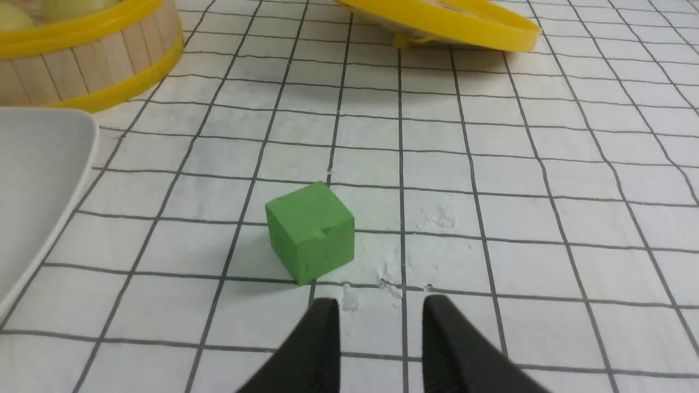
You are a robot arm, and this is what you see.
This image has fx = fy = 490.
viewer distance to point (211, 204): 30.5 centimetres
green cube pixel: (311, 232)
